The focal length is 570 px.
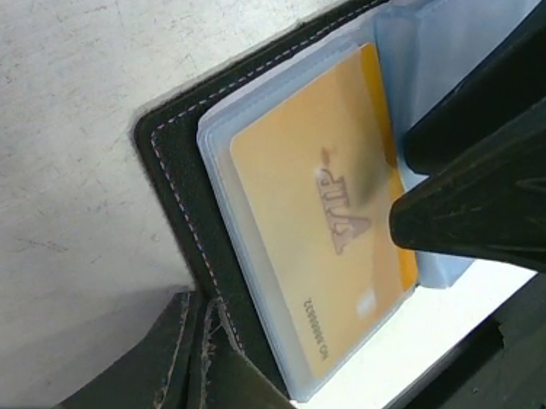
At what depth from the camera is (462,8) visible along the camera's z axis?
0.543 ft

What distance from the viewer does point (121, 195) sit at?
0.129 m

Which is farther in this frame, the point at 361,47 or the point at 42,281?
the point at 361,47

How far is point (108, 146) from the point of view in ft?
0.407

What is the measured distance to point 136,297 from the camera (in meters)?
0.139

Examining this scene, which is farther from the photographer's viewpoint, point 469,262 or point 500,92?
point 469,262

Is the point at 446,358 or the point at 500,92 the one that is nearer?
the point at 500,92

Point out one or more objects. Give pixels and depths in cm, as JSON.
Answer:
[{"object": "open card holder", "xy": [171, 166], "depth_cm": 13.2}]

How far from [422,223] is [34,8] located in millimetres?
100

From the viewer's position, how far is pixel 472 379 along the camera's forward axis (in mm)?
268

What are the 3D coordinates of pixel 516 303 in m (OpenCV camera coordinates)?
(0.114, 0.047, 0.278)

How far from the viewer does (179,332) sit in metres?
0.112

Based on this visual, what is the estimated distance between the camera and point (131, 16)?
0.120m

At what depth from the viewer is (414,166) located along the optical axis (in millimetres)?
176

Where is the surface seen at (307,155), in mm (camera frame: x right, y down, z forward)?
(9, -13, 152)

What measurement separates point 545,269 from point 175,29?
0.336 feet

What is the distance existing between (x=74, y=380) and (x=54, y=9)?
8.4cm
